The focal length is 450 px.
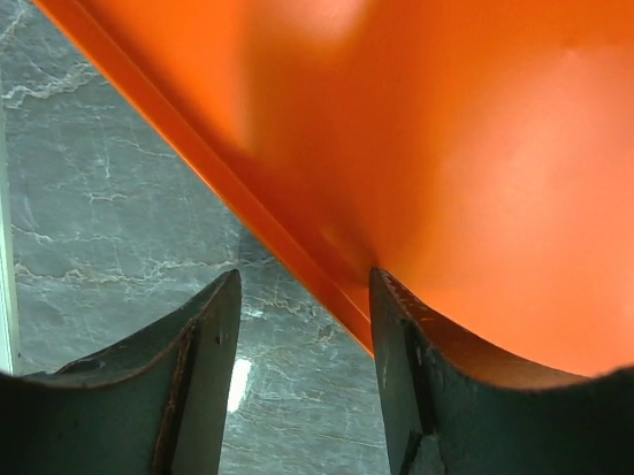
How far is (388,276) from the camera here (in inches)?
5.41

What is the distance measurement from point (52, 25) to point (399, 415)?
139mm

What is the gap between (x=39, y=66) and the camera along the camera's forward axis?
13.0cm

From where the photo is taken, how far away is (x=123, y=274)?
6.60 inches

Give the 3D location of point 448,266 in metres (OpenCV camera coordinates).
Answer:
(0.042, 0.009, 0.146)

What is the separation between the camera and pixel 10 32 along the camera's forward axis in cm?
12.6

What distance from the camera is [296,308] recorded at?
0.541 feet

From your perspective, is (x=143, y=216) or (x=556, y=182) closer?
(x=556, y=182)

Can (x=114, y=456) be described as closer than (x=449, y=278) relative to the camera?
Yes

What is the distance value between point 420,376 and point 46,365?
0.617 ft

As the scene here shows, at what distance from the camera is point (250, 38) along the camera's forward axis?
118mm

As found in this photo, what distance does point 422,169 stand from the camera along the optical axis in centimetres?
13.1

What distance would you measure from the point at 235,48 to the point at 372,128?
43 millimetres

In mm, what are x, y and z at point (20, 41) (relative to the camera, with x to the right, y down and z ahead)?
(-87, -57, 127)

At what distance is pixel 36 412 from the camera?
1.71 inches

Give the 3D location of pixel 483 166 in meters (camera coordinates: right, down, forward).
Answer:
(0.047, -0.020, 0.128)

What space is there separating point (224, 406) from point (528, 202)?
0.105 meters

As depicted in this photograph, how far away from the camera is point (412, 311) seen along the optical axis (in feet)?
0.350

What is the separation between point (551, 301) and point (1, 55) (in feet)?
0.616

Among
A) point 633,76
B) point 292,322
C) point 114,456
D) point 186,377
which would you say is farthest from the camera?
point 292,322

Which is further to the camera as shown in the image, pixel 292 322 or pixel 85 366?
pixel 292 322

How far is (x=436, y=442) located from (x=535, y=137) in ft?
0.286

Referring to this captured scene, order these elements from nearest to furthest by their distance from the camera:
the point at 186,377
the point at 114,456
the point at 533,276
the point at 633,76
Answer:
the point at 114,456 → the point at 186,377 → the point at 633,76 → the point at 533,276
